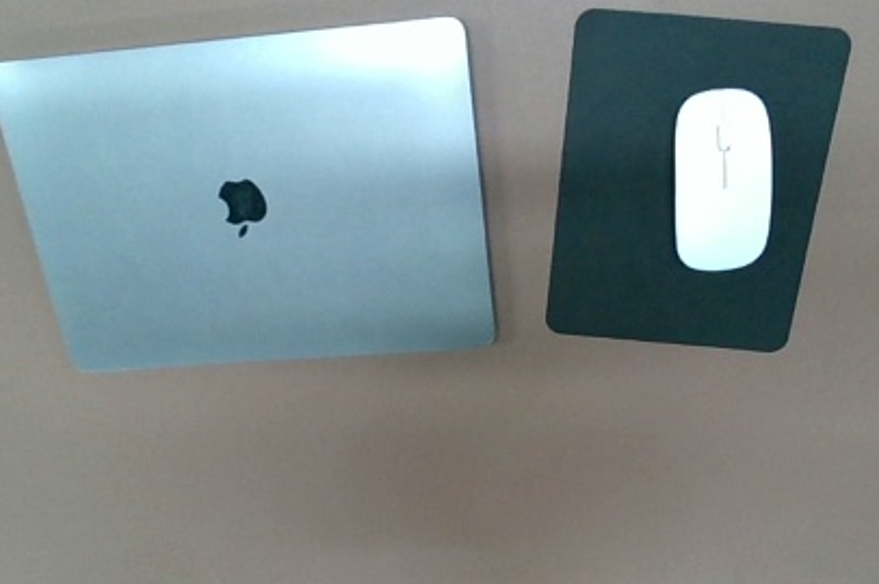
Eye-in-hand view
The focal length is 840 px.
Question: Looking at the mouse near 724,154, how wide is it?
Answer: Just about 5.8 cm.

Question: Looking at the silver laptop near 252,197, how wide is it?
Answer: Just about 21.0 cm.

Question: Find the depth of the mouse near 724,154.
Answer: It's roughly 49.7 cm from the lens.

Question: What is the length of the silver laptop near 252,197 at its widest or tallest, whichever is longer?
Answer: Probably 30.1 cm.

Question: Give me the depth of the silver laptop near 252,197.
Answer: Around 53.8 cm.

